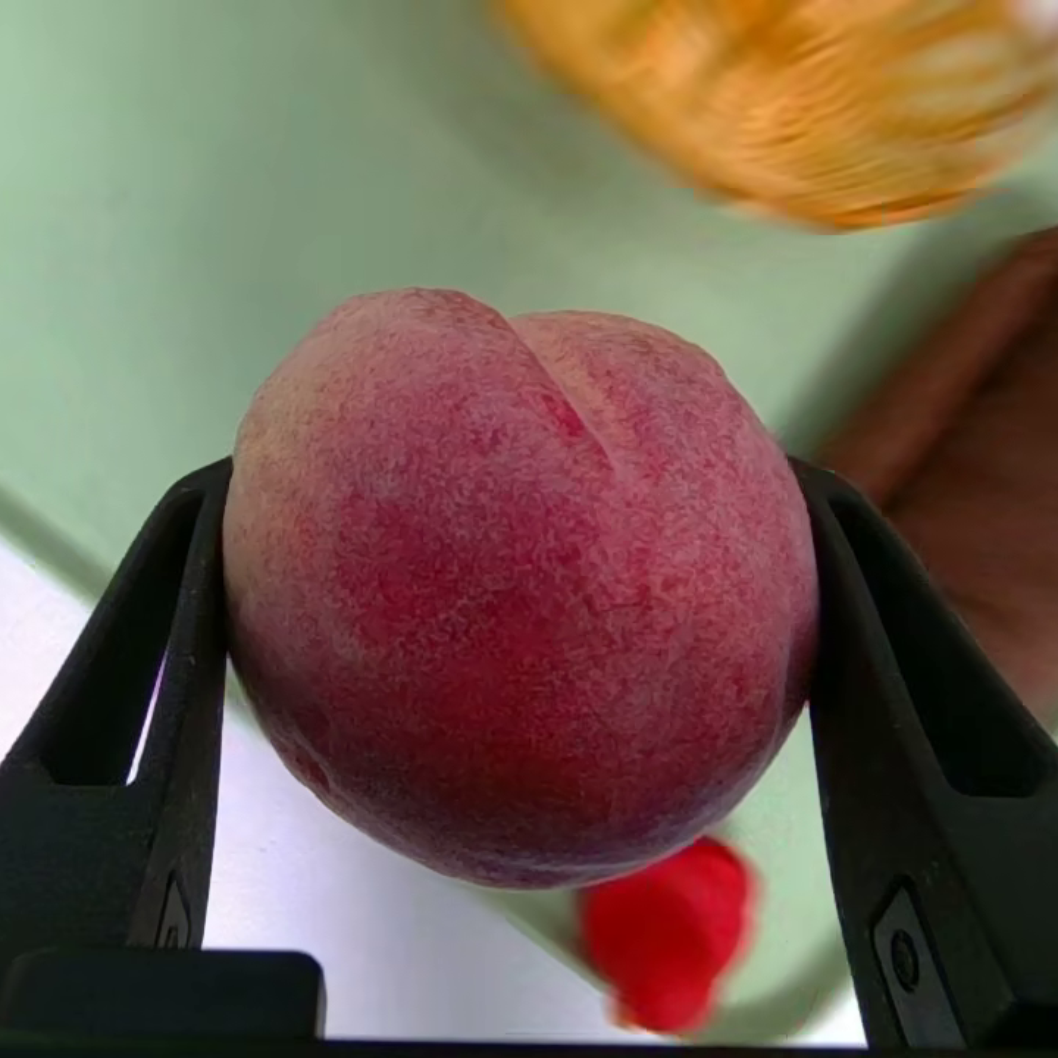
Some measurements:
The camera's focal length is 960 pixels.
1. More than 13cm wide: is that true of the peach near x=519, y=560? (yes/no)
no
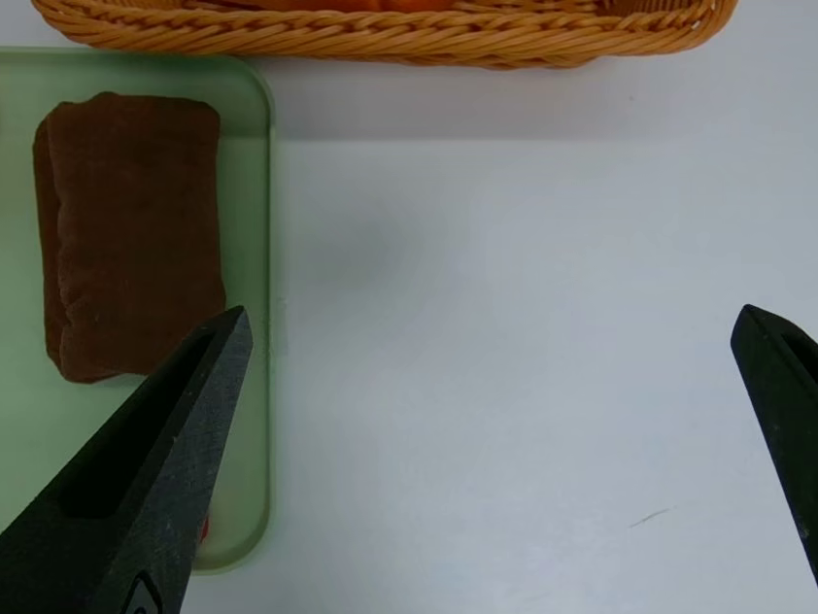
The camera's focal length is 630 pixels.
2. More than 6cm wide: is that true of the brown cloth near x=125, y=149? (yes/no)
yes
